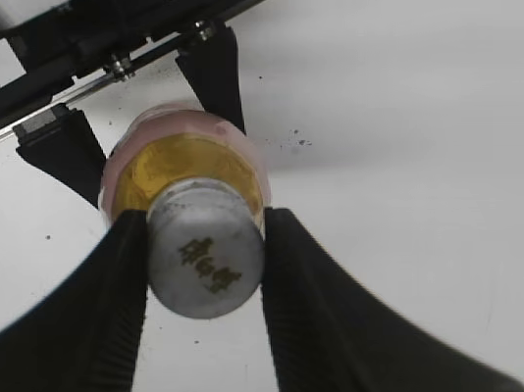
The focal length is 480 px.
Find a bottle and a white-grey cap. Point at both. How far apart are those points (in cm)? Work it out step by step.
Bottle: at (183, 165), depth ≈ 14.0 cm
White-grey cap: at (206, 245), depth ≈ 10.3 cm
Difference in the image plane ≈ 1.7 cm
Depth difference = 14.0 − 10.3 = 3.7 cm
Distance = √(difference in the image plane² + depth difference²) = √(1.7² + 3.7²) = 4.1 cm
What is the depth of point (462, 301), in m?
0.391
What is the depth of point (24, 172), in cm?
33.8
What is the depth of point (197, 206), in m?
0.106
